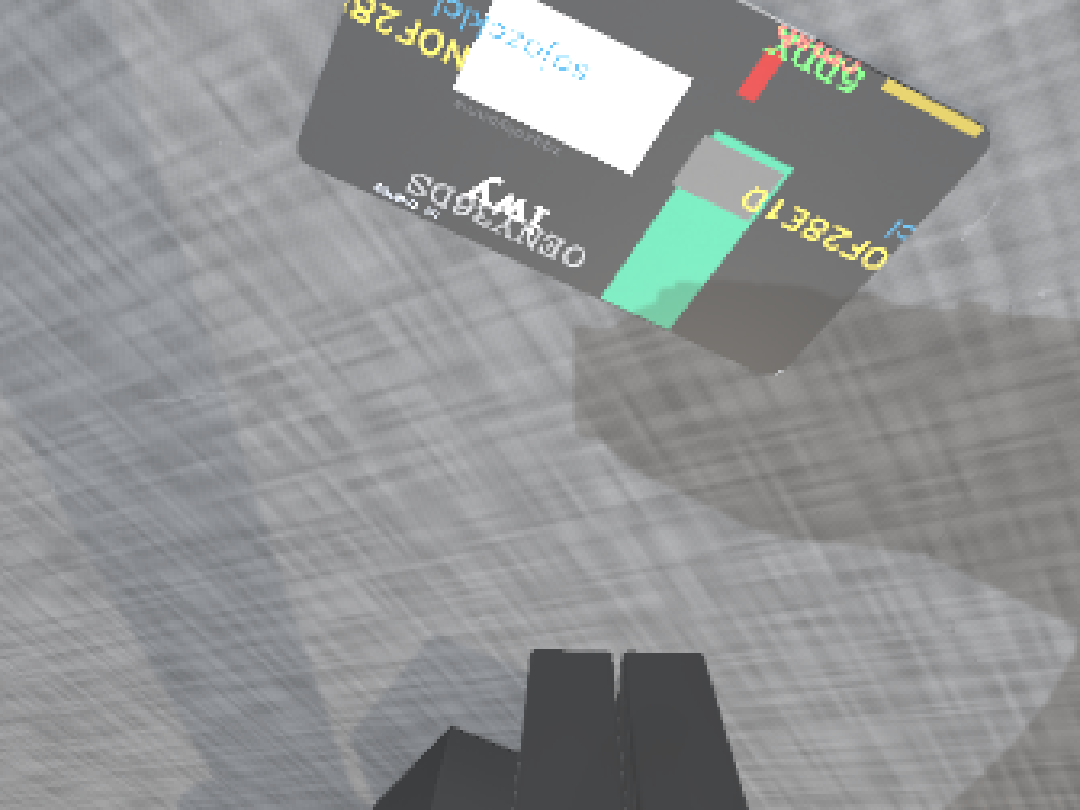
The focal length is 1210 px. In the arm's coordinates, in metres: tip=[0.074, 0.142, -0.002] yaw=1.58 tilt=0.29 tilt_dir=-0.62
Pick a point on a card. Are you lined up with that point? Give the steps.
Card: at (618, 117)
Where the gripper would land: (692, 153)
Offset right in the picture ≈ -0.011 m
Offset up in the picture ≈ 0.004 m
Picture right, in the arm's axes = (cos(yaw), sin(yaw)) = (cos(1.58), sin(1.58)) = (-0.009, 1.000)
Picture up, in the arm's axes = (-sin(yaw), cos(yaw)) = (-1.000, -0.009)
Move = offset right × picture right + offset up × picture up = -0.011 × (-0.009, 1.000) + 0.004 × (-1.000, -0.009) = (-0.004, -0.011) m
New position = tip + move = (0.074, 0.142) + (-0.004, -0.011) = (0.070, 0.131) m
Distance to move = √((-0.004)² + (-0.011)²) = 0.012 m
Lined up (within 0.02 m)? 0.012 < 0.02, so yes
